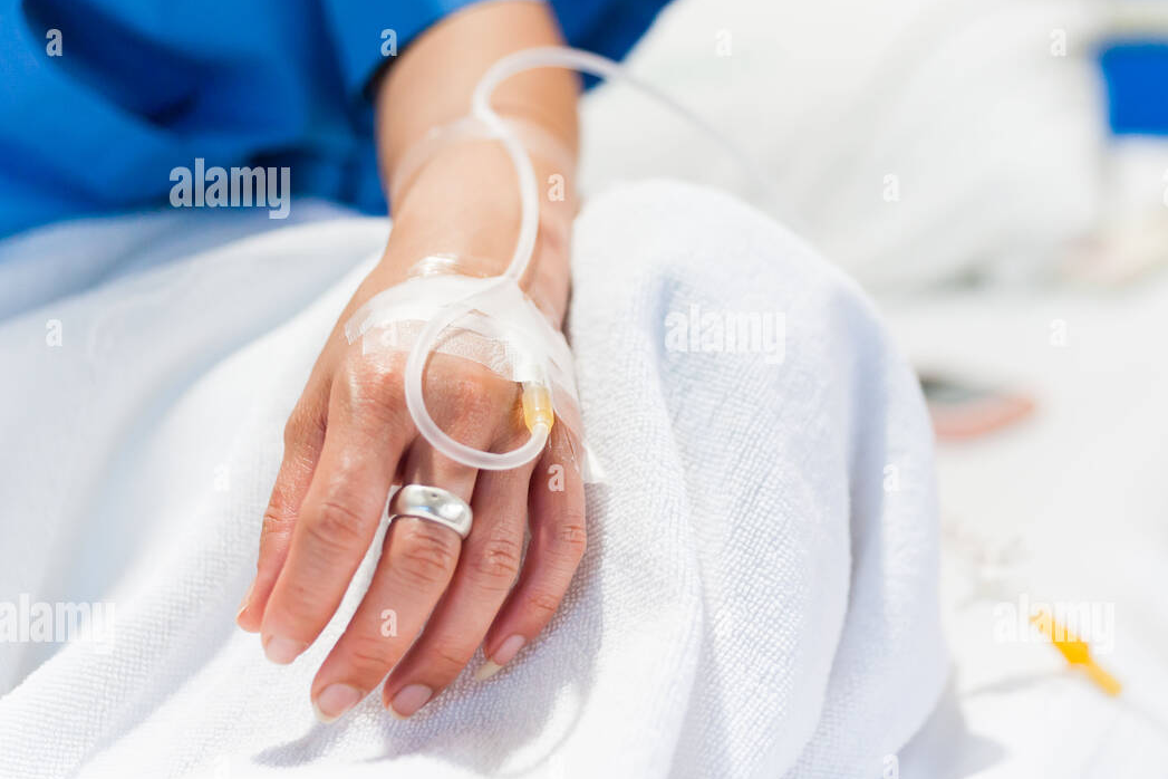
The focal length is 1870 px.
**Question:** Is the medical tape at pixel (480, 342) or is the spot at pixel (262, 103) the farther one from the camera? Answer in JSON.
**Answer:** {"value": "spot at pixel (262, 103)"}

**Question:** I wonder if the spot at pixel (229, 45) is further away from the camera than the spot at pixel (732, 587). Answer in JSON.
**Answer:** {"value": true}

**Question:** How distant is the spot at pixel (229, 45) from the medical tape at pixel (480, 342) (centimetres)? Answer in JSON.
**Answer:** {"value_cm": 24.2}

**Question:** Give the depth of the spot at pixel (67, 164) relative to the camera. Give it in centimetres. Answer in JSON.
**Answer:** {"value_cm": 71.8}

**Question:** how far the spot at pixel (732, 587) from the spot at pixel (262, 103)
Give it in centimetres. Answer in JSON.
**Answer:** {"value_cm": 32.5}

